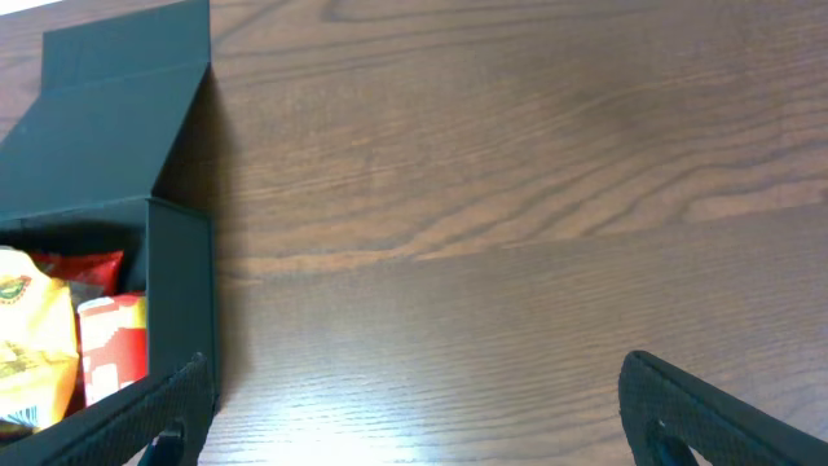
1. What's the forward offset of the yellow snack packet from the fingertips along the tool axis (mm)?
The fingertips would draw level with the yellow snack packet after a forward move of 191 millimeters.
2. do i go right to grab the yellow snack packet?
no
